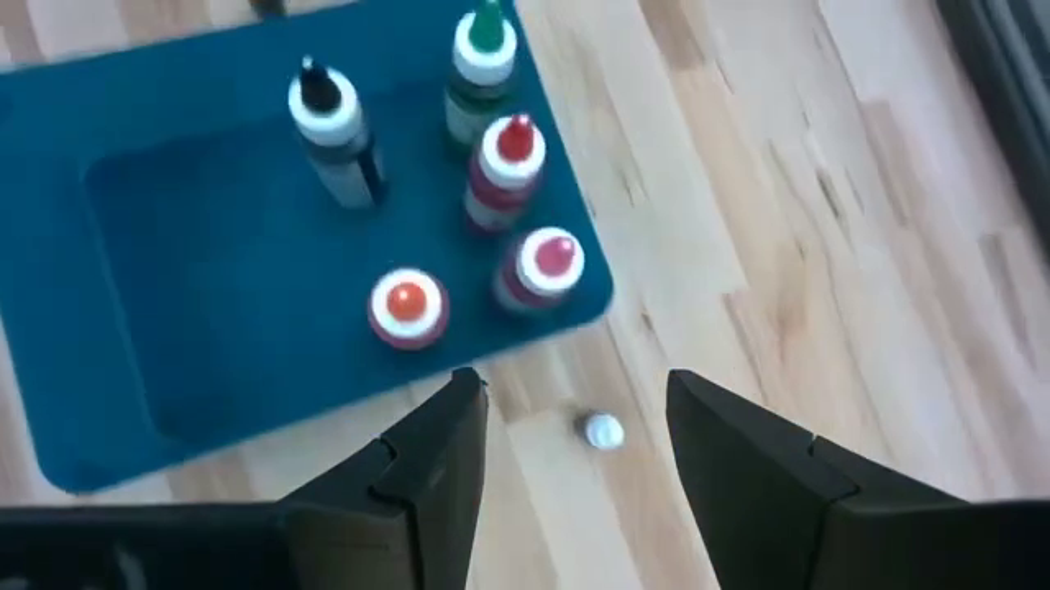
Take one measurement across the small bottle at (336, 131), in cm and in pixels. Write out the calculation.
Physical size: about 2.8 cm
Edge pixels: (305, 144), (365, 121)
Apparent size = sqrt((365 - 305)^2 + (144 - 121)^2) = 64 px
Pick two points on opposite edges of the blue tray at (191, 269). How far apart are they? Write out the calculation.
Physical size: about 19.2 cm
Edge pixels: (213, 34), (337, 406)
Apparent size = sqrt((337 - 213)^2 + (406 - 34)^2) = 392 px
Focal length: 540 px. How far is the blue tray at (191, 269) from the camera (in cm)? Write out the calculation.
Depth = focal length * physical size / apparent size = 540 * 19.2 / 392 = 26.4 cm
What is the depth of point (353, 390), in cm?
29.2
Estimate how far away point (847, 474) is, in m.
0.064
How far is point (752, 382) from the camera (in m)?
0.331
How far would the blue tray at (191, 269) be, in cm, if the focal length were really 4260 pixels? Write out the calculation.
Depth = focal length * physical size / apparent size = 4260 * 19.2 / 392 = 208.7 cm
